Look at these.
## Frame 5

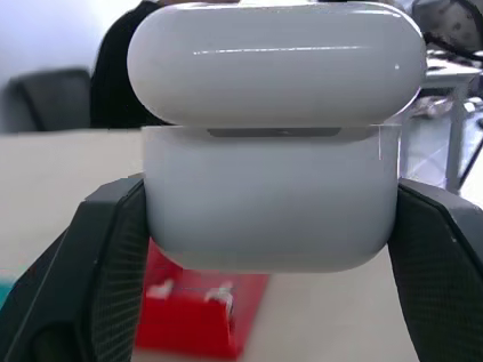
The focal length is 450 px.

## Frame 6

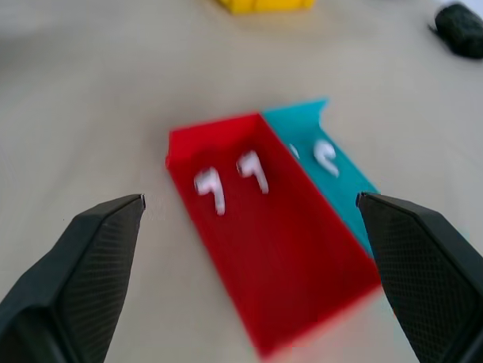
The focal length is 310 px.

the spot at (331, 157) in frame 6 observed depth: 26.3 centimetres
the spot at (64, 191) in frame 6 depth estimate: 20.1 centimetres
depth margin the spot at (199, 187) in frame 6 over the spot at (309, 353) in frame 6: 5.7 centimetres
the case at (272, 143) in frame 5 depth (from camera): 8.6 centimetres
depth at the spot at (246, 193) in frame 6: 22.6 centimetres
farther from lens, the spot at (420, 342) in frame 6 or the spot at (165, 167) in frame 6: the spot at (165, 167) in frame 6
